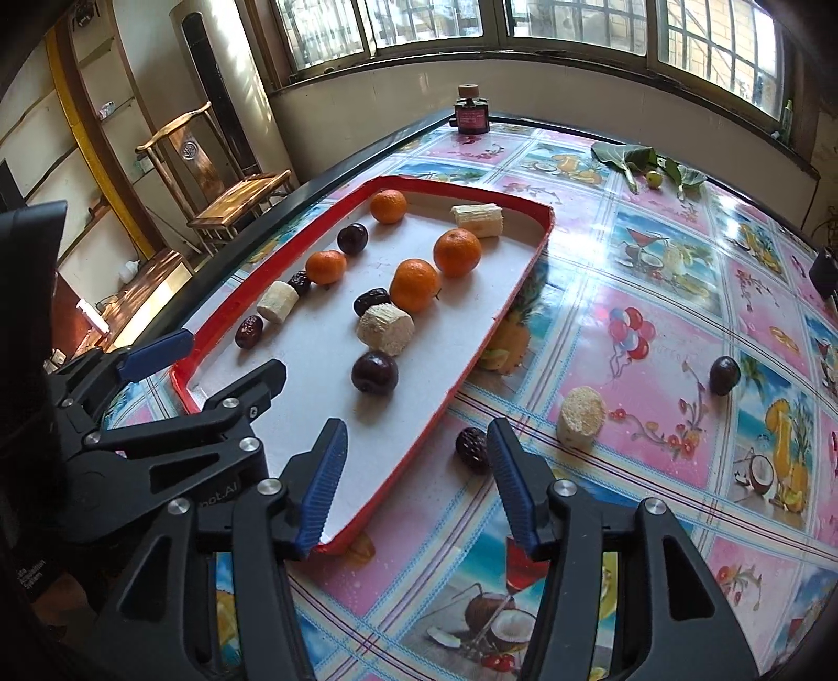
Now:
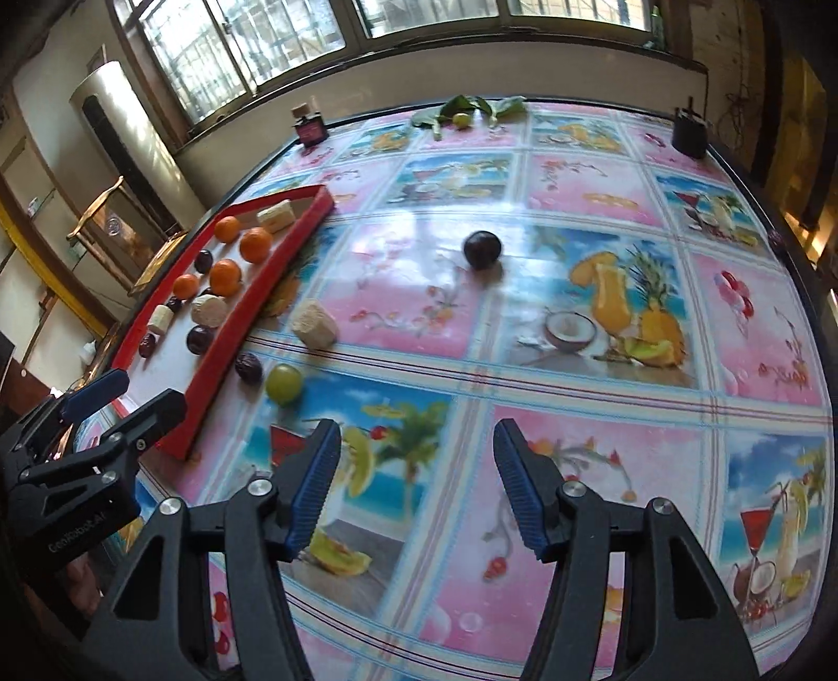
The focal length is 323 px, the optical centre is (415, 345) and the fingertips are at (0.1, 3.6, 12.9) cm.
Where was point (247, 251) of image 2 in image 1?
[446, 258]
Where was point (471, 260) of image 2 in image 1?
[713, 382]
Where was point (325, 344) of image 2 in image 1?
[588, 444]
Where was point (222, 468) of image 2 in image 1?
[422, 577]
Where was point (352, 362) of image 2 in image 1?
[613, 474]
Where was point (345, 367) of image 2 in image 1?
[607, 479]
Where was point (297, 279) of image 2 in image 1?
[524, 328]
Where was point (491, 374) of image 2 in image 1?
[718, 508]
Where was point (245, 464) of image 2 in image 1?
[463, 581]
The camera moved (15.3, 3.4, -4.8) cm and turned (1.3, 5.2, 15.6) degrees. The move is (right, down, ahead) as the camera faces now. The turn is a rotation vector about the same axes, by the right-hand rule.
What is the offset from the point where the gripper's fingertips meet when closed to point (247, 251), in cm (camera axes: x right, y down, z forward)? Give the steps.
Same point in image 1: (446, 258)
Lens distortion: too large to triangulate
Depth by eye ≈ 27.7 cm
Right of the camera ≈ -16.5 cm
Down from the camera ≈ -9.2 cm
From the fingertips = (right, down, depth) − fingertips = (-16.5, -9.2, 27.7) − (0.1, 3.6, 12.9) = (-16.6, -12.8, 14.8) cm
Is that point where the fingertips would close? no
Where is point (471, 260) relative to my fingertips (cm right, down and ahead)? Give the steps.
Same point in image 1: (713, 382)
Lens distortion: too large to triangulate
Depth by eye ≈ 21.1 cm
Right of the camera ≈ 3.8 cm
Down from the camera ≈ -5.7 cm
From the fingertips = (right, down, depth) − fingertips = (3.8, -5.7, 21.1) − (0.1, 3.6, 12.9) = (3.7, -9.3, 8.2) cm
Is that point where the fingertips would close? no
